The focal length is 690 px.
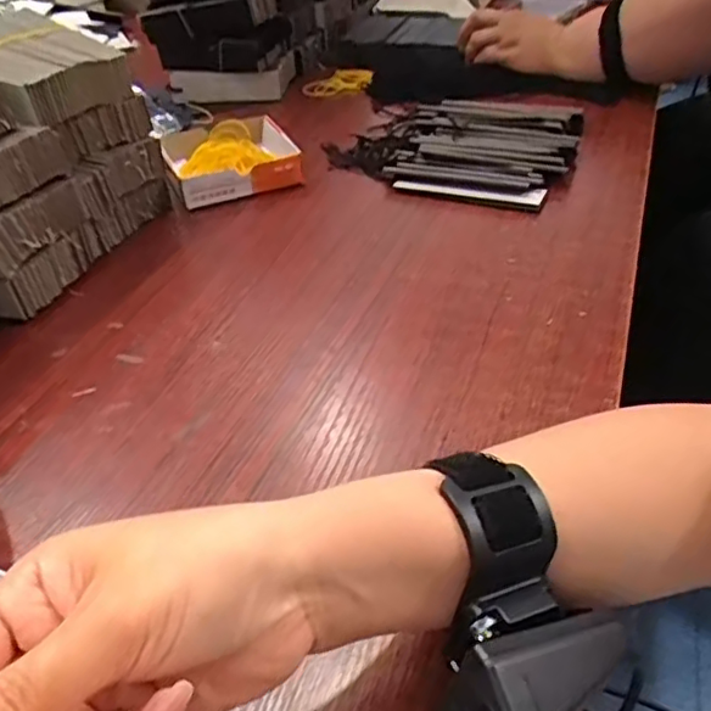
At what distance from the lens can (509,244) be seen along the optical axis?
1.724 ft

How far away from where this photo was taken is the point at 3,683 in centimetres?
15.9

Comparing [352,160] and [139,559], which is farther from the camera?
[352,160]

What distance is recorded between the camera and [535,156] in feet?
2.013

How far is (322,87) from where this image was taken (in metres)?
0.852

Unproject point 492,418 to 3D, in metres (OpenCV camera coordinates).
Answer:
(0.075, 0.035, 0.378)

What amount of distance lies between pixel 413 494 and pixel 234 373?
0.216m

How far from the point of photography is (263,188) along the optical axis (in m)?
0.625

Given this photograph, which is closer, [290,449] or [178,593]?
[178,593]

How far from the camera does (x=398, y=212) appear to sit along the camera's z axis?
0.591 metres

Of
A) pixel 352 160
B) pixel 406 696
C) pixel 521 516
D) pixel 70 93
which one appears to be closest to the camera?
pixel 521 516

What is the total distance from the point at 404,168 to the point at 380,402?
30.4 centimetres

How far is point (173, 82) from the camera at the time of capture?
822mm

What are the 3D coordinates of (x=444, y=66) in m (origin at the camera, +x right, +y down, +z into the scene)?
(0.116, -0.374, 0.890)

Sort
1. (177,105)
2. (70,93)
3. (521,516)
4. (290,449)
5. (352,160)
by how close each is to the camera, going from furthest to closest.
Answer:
(177,105), (352,160), (70,93), (290,449), (521,516)

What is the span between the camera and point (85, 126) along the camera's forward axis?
513 mm

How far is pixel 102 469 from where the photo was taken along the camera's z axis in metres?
0.368

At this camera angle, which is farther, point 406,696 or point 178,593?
point 406,696

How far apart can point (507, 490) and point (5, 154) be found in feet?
1.255

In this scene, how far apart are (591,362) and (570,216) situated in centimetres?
18.4

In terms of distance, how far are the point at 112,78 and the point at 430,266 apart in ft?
0.893

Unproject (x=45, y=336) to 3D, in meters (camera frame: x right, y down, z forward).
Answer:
(-0.210, -0.013, 0.466)

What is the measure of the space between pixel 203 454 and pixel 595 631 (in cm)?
21.9
